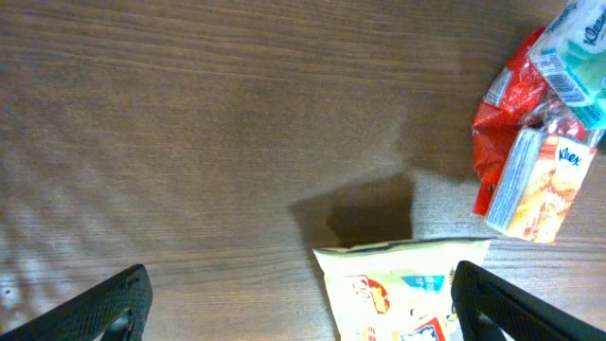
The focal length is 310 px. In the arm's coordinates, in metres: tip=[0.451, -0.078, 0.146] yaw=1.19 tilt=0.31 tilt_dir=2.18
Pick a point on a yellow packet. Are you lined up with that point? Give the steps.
Yellow packet: pixel (388, 278)
Going straight down, the gripper lands at: (269, 174)
Gap right in the picture ≈ 0.085 m
Gap up in the picture ≈ -0.073 m
Picture right, in the arm's axes = (cos(yaw), sin(yaw)) = (cos(1.19), sin(1.19)) = (0.372, 0.928)
Picture up, in the arm's axes = (-sin(yaw), cos(yaw)) = (-0.928, 0.372)
Move = gap right · picture right + gap up · picture up = 0.085 · (0.372, 0.928) + (-0.073) · (-0.928, 0.372) = (0.099, 0.052) m
New position = tip + move = (0.451, -0.078) + (0.099, 0.052) = (0.550, -0.026) m
Distance to move = √(0.099² + 0.052²) = 0.112 m
Lined up (within 0.02 m)? 0.112 ≥ 0.02, so no
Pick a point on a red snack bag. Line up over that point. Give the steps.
Red snack bag: pixel (518, 88)
Going straight down, the gripper lands at: (269, 174)
Gap right in the picture ≈ 0.183 m
Gap up in the picture ≈ 0.069 m
Picture right, in the arm's axes = (cos(yaw), sin(yaw)) = (cos(1.19), sin(1.19)) = (0.372, 0.928)
Picture up, in the arm's axes = (-sin(yaw), cos(yaw)) = (-0.928, 0.372)
Move = gap right · picture right + gap up · picture up = 0.183 · (0.372, 0.928) + 0.069 · (-0.928, 0.372) = (0.004, 0.195) m
New position = tip + move = (0.451, -0.078) + (0.004, 0.195) = (0.455, 0.117) m
Distance to move = √(0.004² + 0.195²) = 0.195 m
Lined up before moving (within 0.02 m)? 0.195 ≥ 0.02, so no
